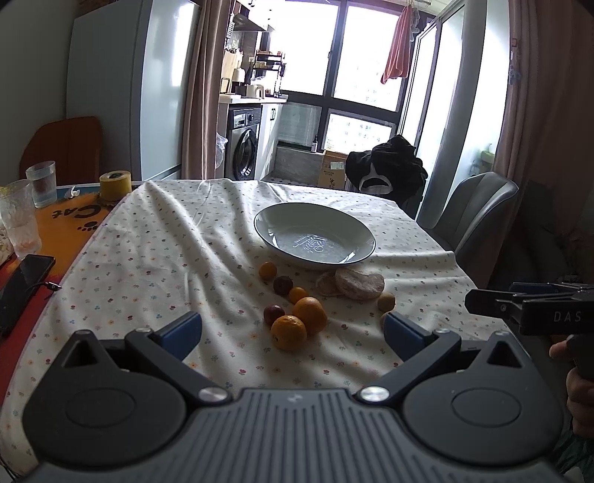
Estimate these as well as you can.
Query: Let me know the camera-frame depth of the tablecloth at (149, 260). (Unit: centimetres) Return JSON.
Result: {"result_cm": 37}
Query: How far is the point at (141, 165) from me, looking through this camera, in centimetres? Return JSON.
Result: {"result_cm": 97}
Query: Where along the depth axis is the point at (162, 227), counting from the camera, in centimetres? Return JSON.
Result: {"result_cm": 46}
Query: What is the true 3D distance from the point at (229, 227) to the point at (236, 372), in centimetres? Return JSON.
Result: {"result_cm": 29}
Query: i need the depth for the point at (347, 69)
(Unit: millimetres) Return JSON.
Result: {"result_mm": 2414}
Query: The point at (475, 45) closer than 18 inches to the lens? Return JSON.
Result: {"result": false}
